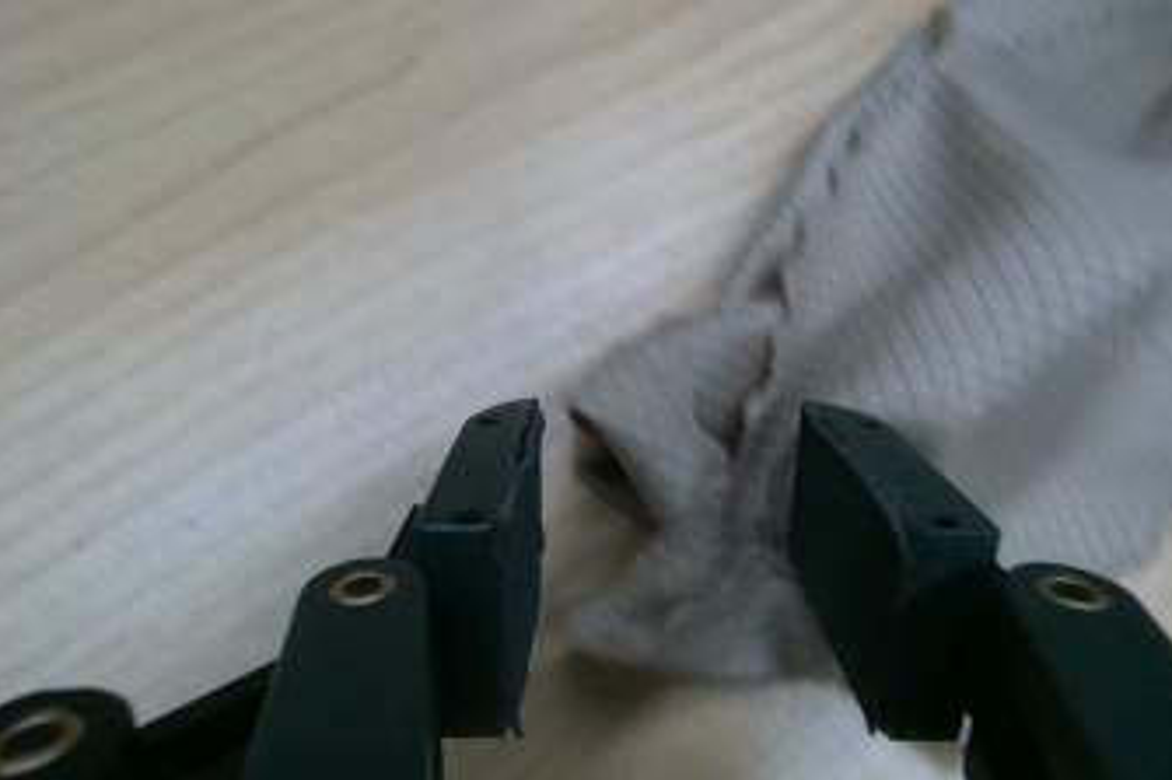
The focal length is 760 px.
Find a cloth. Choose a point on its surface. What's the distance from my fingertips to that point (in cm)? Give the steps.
Where the fingertips would meet: at (659, 470), depth ≈ 11.4 cm
Cloth: at (1033, 281), depth ≈ 13.5 cm
Ahead = object depth - fingertip depth = 13.5 - 11.4 = 2.1 cm
Right of the fingertips ≈ 6.9 cm
Down from the fingertips ≈ -3.2 cm
Straight-line distance = √(ahead² + right² + down²) = √(2.1² + 6.9² + (-3.2)²) = 7.9 cm
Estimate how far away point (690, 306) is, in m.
0.14
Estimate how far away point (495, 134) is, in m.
0.15
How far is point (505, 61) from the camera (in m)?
0.16
